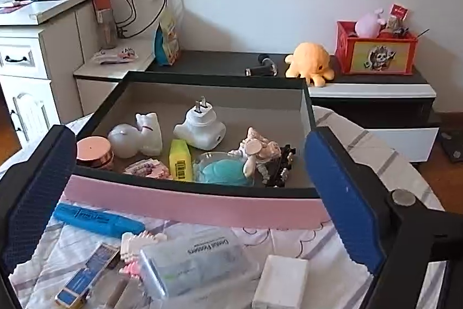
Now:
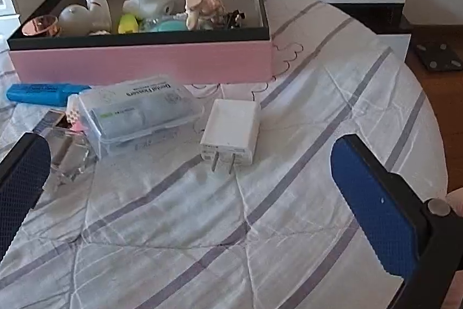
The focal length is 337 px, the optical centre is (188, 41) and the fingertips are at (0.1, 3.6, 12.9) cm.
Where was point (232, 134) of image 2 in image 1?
[283, 294]
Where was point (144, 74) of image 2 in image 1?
[199, 218]
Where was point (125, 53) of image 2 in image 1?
[182, 198]
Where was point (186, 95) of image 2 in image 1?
[242, 250]
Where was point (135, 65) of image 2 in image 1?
[190, 208]
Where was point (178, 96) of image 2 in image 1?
[236, 256]
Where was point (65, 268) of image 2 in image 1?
out of view
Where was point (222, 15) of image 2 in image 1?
[277, 158]
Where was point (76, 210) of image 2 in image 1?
out of view
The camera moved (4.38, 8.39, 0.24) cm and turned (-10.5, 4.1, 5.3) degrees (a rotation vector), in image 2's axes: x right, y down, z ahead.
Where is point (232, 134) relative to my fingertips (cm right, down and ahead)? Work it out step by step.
Match in image 1: (283, 294)
Lens distortion: too large to triangulate
Depth by eye ≈ 24.0 cm
Right of the camera ≈ 3.2 cm
Down from the camera ≈ 6.8 cm
Offset = (right, down, depth) - fingertips = (3.2, 6.8, 24.0) - (0.1, 3.6, 12.9) = (3.1, 3.2, 11.1) cm
Would closing now pinch that exact spot? no
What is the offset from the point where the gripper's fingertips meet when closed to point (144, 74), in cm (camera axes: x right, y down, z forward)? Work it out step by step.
Match in image 1: (199, 218)
Lens distortion: too large to triangulate
Depth by eye ≈ 32.8 cm
Right of the camera = (x - centre x) * depth / focal length = (144 - 188) * 32.8 / 337 = -4.3 cm
Down from the camera = (y - centre y) * depth / focal length = (74 - 41) * 32.8 / 337 = 3.2 cm
Offset = (right, down, depth) - fingertips = (-4.3, 3.2, 32.8) - (0.1, 3.6, 12.9) = (-4.4, -0.4, 19.9) cm
Would closing now pinch that exact spot? no
